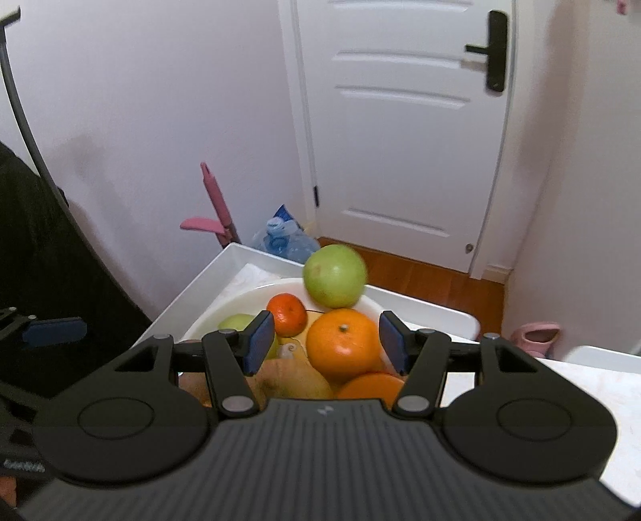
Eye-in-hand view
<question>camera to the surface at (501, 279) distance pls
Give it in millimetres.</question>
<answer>Around 1177 mm</answer>
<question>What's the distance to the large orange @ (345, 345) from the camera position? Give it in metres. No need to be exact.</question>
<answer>Around 0.21 m</answer>
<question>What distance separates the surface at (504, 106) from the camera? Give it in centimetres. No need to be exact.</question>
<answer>Around 75 cm</answer>
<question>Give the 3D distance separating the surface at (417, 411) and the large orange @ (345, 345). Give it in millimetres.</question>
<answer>Around 158 mm</answer>
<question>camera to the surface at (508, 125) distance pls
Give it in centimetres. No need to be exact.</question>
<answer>Around 78 cm</answer>
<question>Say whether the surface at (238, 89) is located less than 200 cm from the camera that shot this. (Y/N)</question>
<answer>Y</answer>
